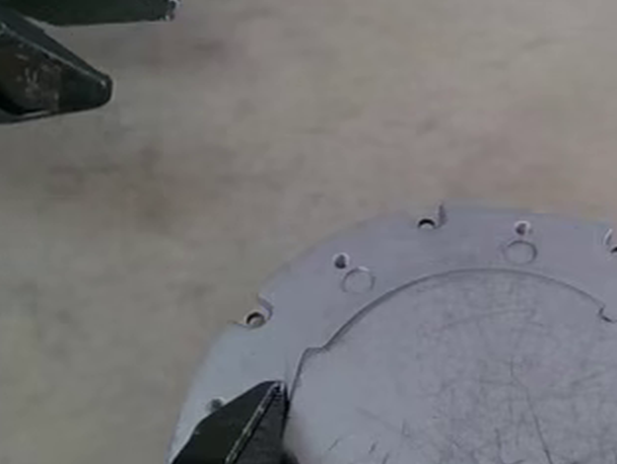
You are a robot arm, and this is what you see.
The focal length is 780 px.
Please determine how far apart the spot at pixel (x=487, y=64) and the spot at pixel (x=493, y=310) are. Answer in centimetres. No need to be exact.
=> 10 cm
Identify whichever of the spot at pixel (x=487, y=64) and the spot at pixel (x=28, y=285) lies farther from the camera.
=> the spot at pixel (x=487, y=64)
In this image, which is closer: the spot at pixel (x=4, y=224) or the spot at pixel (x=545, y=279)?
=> the spot at pixel (x=545, y=279)
